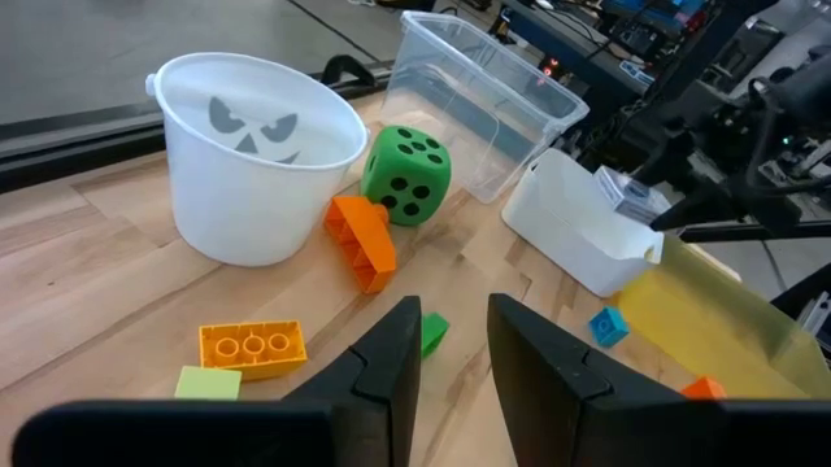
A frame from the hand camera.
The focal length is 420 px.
the orange block at pixel (356, 219) est. width: 1.8 inches
the pale green block at pixel (205, 383) vs the orange block at pixel (356, 219) nearer: the pale green block
est. distance the green die at pixel (405, 182) to the orange block at pixel (356, 219): 2.8 inches
